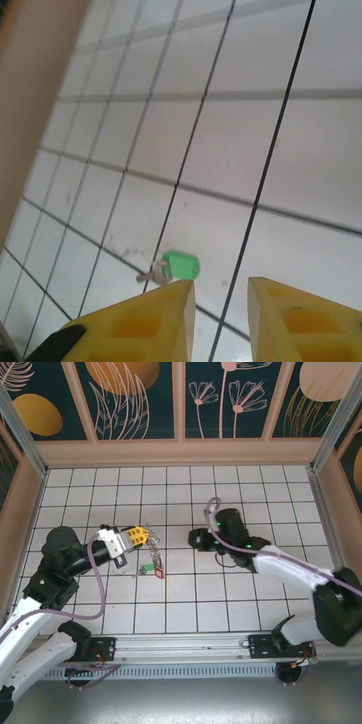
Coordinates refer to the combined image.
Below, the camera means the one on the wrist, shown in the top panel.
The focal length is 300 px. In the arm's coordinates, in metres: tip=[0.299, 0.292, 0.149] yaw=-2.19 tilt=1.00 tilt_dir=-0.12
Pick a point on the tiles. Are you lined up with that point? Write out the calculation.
Tiles: at (335, 188)
Going straight down, the gripper lands at: (345, 295)
Error right in the image ≈ 0.006 m (measured in the arm's xy plane; from this camera angle, the point appears left of the landing spot)
Error up in the image ≈ 0.072 m
Image right, in the arm's axes = (cos(yaw), sin(yaw)) = (cos(-2.19), sin(-2.19)) = (-0.580, -0.814)
Image up, in the arm's axes = (-sin(yaw), cos(yaw)) = (0.814, -0.580)
Move = error right · image right + error up · image up = 0.006 · (-0.580, -0.814) + 0.072 · (0.814, -0.580) = (0.055, -0.047) m
Goal = tip + move = (0.299, 0.292) + (0.055, -0.047) = (0.354, 0.245) m
Distance to move = √(0.055² + (-0.047)²) = 0.072 m
Lined up (within 0.02 m)? 0.072 ≥ 0.02, so no
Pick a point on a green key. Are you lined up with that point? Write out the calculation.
Green key: at (179, 266)
Going straight down, the gripper lands at: (345, 295)
Error right in the image ≈ -0.146 m
Error up in the image ≈ 0.030 m
Image right, in the arm's axes = (cos(yaw), sin(yaw)) = (cos(-2.19), sin(-2.19)) = (-0.580, -0.814)
Image up, in the arm's axes = (-sin(yaw), cos(yaw)) = (0.814, -0.580)
Move = error right · image right + error up · image up = -0.146 · (-0.580, -0.814) + 0.030 · (0.814, -0.580) = (0.109, 0.101) m
Goal = tip + move = (0.299, 0.292) + (0.109, 0.101) = (0.408, 0.393) m
Distance to move = √(0.109² + 0.101²) = 0.149 m
Lined up (within 0.02 m)? 0.149 ≥ 0.02, so no
